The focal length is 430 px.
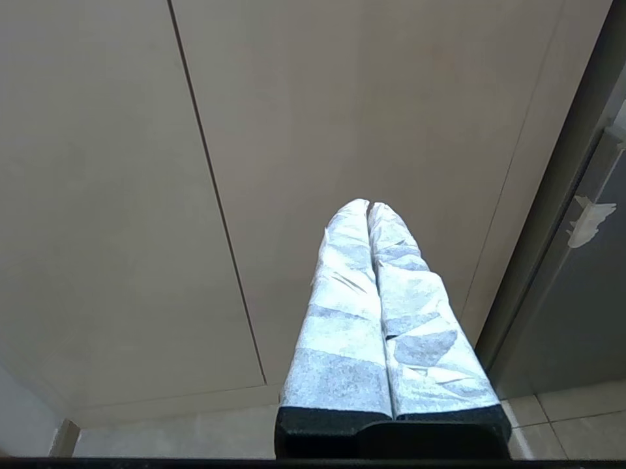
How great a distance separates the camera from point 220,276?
75.4 centimetres

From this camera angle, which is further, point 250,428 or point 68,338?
point 250,428

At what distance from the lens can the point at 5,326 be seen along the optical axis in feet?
2.602

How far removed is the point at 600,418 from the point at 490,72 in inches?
38.13

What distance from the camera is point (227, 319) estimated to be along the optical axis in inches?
32.99

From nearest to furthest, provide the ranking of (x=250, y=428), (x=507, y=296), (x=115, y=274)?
(x=115, y=274) < (x=507, y=296) < (x=250, y=428)

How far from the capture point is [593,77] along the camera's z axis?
0.578 m

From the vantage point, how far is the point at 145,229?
0.667 m

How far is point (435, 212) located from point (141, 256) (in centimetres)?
48.8

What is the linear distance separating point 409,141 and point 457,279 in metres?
0.344

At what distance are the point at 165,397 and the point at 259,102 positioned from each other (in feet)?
2.602

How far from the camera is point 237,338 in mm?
885

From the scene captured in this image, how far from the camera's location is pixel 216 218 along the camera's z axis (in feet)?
2.177

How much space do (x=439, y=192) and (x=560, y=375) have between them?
0.646 meters

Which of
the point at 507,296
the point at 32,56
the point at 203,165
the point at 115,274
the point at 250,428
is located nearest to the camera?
the point at 32,56

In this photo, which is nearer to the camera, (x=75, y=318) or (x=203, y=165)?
(x=203, y=165)

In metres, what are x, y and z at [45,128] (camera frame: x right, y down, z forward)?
(-0.334, -0.132, 0.540)

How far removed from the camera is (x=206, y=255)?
28.19 inches

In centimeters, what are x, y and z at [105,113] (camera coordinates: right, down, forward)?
(-25.6, -15.0, 53.2)

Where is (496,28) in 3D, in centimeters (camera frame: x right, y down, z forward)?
(22.3, -25.0, 50.4)

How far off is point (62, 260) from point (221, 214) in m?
0.274

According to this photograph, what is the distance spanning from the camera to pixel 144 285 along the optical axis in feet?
2.466

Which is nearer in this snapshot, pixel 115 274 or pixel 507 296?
pixel 115 274
